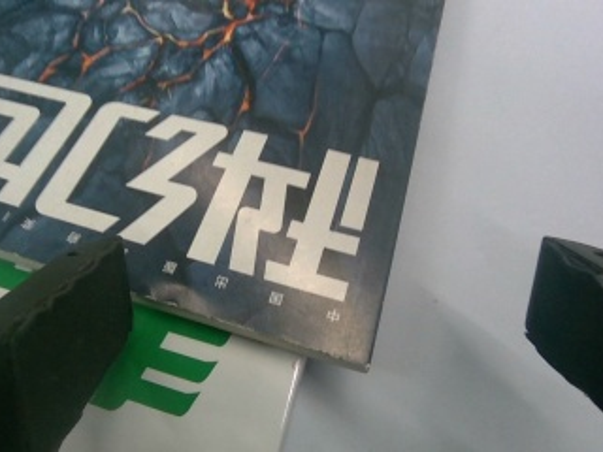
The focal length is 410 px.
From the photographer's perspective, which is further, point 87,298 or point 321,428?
point 321,428

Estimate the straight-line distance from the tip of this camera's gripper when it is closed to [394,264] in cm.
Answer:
2.5

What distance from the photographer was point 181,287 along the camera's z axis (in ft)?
0.28

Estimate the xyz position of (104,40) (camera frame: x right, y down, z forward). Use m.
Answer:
(-0.063, -0.060, 0.129)

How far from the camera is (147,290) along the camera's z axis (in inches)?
3.34

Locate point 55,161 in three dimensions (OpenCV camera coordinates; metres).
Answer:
(-0.069, -0.018, 0.112)

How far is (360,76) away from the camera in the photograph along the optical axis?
11.5 cm

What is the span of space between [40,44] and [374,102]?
0.11m

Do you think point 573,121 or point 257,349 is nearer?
point 257,349

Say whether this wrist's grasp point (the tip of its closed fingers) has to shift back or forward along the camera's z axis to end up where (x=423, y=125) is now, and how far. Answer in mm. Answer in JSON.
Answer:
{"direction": "forward", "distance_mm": 35}

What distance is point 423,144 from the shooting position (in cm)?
14.4

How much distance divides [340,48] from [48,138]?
89mm

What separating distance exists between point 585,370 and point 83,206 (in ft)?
0.35

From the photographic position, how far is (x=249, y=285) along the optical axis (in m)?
0.09

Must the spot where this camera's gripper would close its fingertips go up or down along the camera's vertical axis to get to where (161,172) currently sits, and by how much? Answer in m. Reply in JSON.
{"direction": "up", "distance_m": 0.019}

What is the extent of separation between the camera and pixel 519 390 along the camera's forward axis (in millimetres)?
108

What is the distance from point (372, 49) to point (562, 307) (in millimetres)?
86

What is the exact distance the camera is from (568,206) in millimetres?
134

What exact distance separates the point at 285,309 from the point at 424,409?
49 millimetres

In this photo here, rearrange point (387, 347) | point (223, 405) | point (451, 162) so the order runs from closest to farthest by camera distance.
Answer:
point (223, 405)
point (387, 347)
point (451, 162)

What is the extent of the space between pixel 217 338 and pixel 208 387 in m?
0.01

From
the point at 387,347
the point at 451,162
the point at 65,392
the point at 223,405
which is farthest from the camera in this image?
the point at 451,162

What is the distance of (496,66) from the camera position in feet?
0.53

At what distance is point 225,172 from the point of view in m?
0.10

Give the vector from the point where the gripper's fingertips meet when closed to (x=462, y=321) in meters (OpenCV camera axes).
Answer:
(0.039, 0.020, 0.004)

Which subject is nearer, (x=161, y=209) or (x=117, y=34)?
(x=161, y=209)

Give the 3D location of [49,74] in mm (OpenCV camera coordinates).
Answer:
(-80, -48, 126)
